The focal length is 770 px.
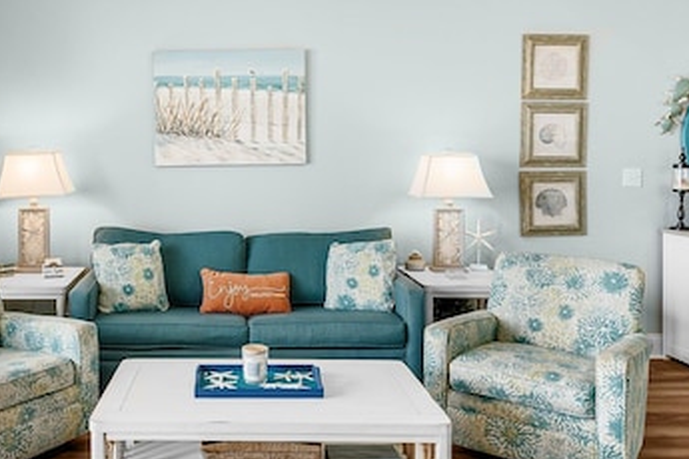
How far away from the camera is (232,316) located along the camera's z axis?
12.6ft

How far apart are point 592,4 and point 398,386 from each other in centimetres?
307

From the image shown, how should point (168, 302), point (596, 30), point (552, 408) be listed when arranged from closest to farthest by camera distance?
point (552, 408)
point (168, 302)
point (596, 30)

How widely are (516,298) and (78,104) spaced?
2.69 metres

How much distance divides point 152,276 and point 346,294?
992 millimetres

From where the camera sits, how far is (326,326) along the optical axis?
3722 mm

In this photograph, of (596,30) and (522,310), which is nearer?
(522,310)

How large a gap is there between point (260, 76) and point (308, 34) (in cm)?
39

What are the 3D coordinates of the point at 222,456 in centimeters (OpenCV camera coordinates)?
(-41, 75, 257)

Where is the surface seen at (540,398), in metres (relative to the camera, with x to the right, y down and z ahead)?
(0.72, 0.63, 3.01)

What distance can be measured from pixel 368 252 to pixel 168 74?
1.60m

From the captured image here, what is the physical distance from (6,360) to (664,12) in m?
4.21

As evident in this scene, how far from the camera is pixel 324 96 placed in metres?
4.59

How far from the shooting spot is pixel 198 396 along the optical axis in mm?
2548

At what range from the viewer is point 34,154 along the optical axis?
13.1 ft

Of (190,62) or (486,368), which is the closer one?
(486,368)

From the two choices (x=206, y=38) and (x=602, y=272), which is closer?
(x=602, y=272)

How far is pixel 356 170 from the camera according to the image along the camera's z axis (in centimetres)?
466

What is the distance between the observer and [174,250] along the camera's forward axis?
414 centimetres

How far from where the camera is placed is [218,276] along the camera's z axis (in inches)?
155

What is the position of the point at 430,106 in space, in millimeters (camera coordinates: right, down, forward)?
(510, -746, 4692)

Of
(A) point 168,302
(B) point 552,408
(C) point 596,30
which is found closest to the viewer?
(B) point 552,408

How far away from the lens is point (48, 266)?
3999 mm
